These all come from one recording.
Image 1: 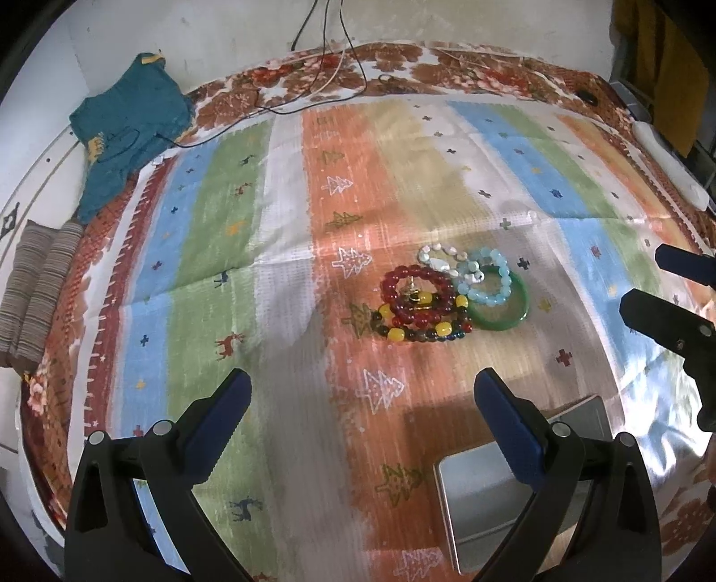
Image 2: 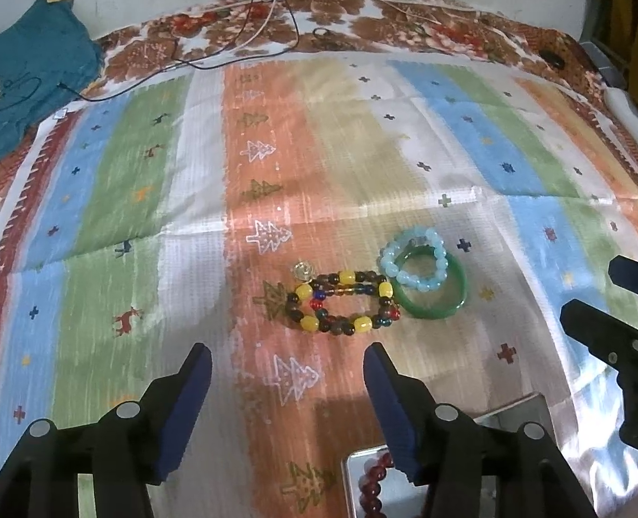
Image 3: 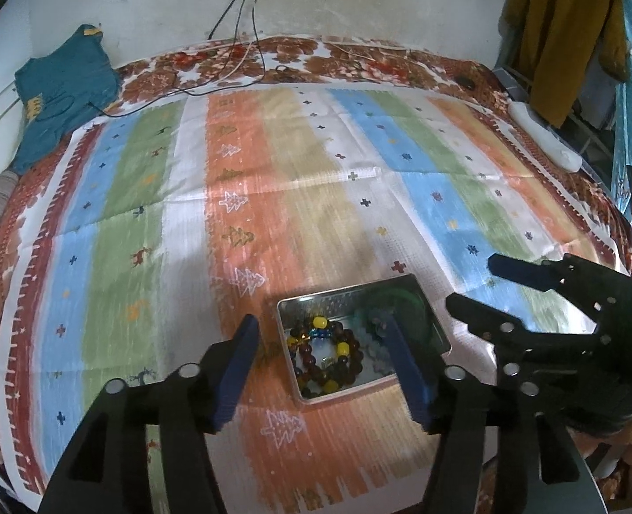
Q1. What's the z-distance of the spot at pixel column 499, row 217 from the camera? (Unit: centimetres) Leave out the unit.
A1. 42.8

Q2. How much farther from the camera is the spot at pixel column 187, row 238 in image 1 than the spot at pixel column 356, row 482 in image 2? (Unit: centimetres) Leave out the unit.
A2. 14.4

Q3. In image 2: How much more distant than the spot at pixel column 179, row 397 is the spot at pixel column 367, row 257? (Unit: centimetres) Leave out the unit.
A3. 21.1

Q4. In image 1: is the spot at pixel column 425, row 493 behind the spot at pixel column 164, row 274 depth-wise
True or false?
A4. false

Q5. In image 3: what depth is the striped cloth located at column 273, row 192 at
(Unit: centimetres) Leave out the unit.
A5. 38.9

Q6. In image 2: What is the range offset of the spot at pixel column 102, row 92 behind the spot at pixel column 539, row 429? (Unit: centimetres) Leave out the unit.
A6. 42.4

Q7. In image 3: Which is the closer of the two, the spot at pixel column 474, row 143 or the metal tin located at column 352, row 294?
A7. metal tin located at column 352, row 294

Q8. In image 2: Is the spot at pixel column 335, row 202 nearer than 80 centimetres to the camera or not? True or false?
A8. true

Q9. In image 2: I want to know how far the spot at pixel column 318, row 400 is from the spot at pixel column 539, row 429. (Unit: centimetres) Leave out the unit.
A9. 17.5

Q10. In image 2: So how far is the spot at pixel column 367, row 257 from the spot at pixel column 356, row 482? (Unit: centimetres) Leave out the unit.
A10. 19.1

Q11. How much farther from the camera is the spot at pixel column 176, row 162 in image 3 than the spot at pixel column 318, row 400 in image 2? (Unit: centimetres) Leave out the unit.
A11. 18.8

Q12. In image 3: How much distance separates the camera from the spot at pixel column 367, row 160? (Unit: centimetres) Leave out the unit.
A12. 45.4

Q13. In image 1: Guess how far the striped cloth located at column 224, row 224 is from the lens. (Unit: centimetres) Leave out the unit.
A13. 32.9

